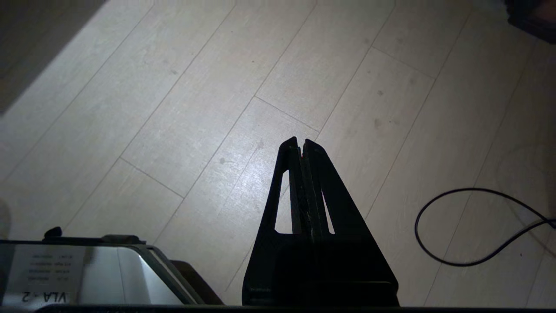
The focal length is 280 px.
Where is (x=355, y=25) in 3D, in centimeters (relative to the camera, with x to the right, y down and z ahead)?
(22.0, -38.0, 80.7)

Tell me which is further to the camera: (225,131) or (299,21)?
(299,21)

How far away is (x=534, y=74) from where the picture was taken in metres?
0.776

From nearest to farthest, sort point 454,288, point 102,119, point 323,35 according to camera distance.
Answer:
point 454,288 → point 102,119 → point 323,35

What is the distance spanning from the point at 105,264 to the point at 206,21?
2.199ft

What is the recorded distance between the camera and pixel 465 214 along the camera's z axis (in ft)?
2.244

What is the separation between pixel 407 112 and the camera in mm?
744

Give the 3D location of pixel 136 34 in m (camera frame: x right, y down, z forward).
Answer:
(-0.399, -0.343, 0.781)

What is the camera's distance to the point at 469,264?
65.7 centimetres

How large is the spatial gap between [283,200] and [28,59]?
30.81 inches

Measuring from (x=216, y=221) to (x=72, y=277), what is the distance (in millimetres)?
307

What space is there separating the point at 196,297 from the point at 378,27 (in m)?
0.813

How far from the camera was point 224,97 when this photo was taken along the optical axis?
745mm

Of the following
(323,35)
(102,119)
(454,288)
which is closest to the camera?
(454,288)

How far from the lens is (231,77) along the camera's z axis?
759mm

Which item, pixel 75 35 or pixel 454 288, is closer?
pixel 454 288

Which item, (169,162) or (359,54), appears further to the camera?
(359,54)

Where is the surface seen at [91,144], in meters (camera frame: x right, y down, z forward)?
(-0.473, -0.032, 0.704)

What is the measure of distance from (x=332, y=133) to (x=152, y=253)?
1.606ft

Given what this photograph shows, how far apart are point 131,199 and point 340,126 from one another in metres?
0.548

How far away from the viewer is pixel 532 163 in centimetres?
71.8

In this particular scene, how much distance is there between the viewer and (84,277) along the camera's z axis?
40.0 centimetres

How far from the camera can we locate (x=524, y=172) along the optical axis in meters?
0.712
